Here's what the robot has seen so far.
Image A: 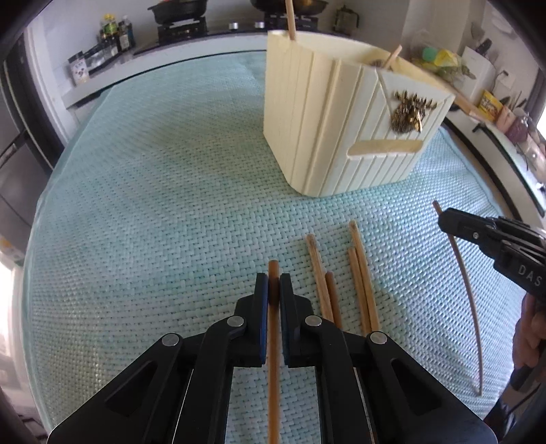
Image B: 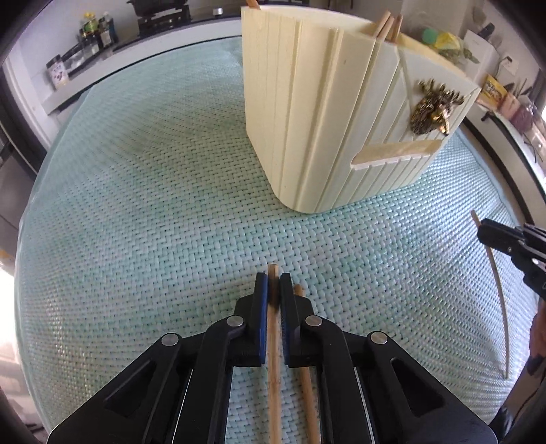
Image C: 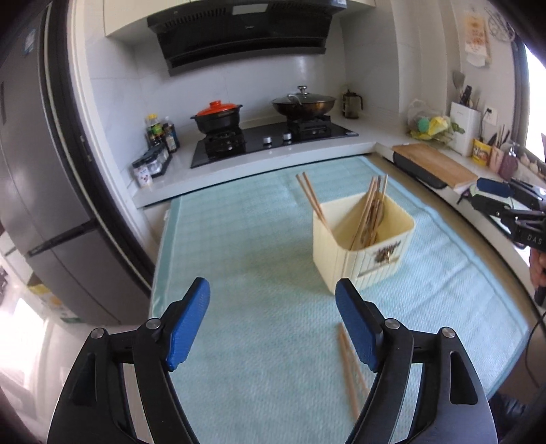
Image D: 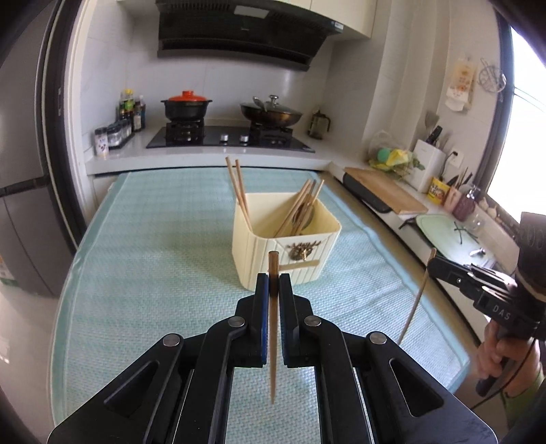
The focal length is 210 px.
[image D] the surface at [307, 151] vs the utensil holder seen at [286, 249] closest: utensil holder seen at [286, 249]
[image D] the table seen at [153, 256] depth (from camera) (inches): 14.7
